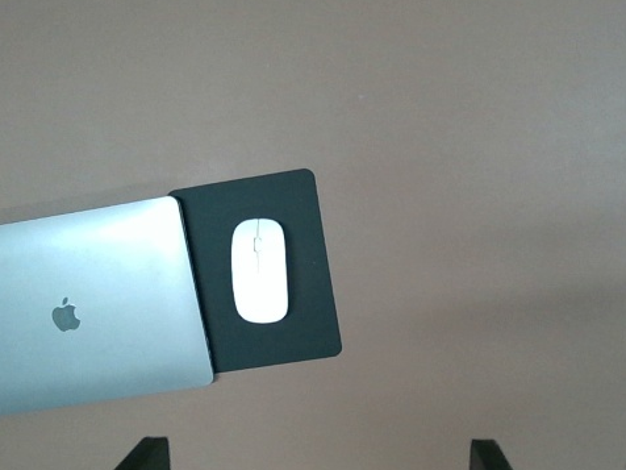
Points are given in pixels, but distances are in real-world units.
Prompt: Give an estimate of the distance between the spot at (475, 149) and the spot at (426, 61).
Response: around 0.104 metres

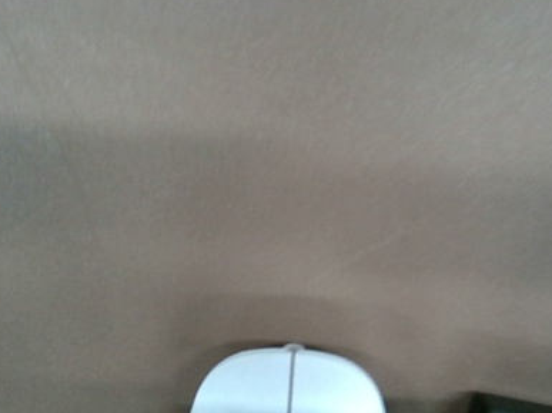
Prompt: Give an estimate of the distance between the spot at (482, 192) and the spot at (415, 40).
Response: around 0.044 metres

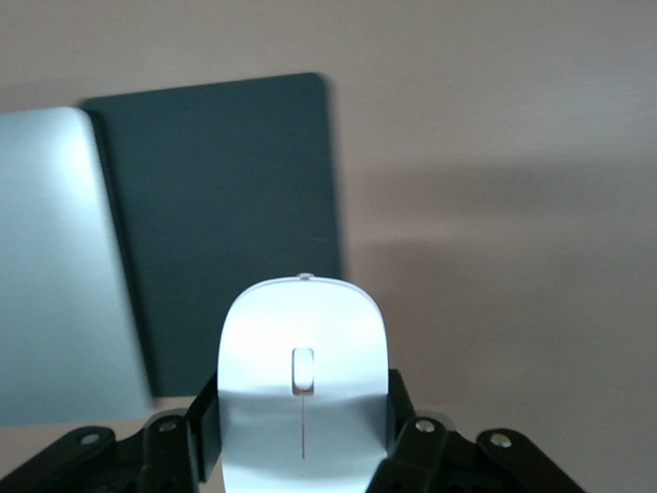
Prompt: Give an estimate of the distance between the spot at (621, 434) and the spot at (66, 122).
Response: around 0.418 metres

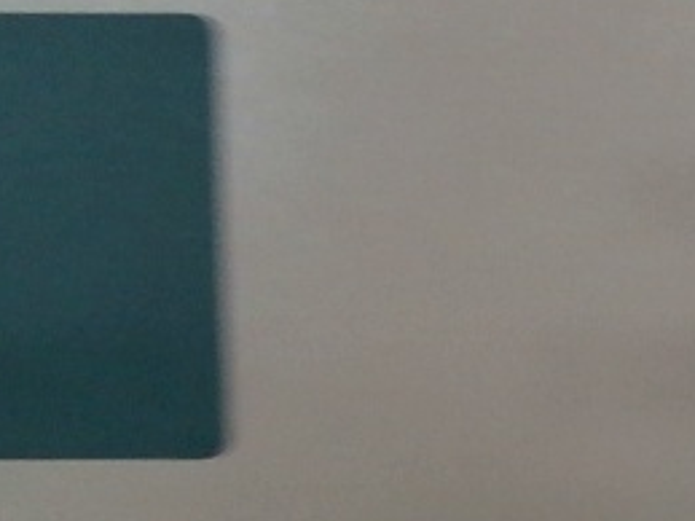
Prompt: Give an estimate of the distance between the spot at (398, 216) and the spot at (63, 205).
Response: around 0.154 metres

